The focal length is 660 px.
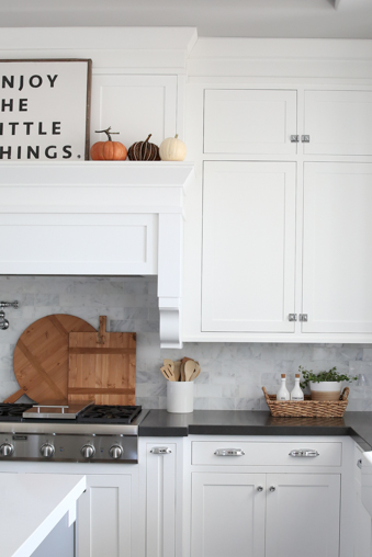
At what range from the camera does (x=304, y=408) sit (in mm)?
3553

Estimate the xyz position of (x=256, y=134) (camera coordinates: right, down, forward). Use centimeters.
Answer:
(39, -78, 366)

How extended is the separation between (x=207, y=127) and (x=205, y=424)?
63.0 inches

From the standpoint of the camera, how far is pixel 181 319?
3.54m

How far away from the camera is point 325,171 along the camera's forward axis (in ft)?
11.9

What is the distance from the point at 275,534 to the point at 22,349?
5.85ft

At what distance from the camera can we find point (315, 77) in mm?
3660

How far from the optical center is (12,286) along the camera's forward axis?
3.96m

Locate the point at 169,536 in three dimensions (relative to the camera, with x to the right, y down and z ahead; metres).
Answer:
(-0.08, 1.30, 3.26)

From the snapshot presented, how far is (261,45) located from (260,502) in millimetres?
2429

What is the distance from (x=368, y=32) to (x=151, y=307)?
1.90m

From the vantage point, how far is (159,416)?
3.56m

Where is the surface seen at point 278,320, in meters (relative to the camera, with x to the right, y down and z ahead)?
(0.50, 0.23, 3.58)

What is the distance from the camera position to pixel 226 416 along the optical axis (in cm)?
362

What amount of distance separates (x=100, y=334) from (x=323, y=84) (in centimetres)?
187

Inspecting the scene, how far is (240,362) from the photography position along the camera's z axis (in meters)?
3.86

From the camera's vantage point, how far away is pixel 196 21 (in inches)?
137

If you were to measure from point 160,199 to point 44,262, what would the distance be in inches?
27.1
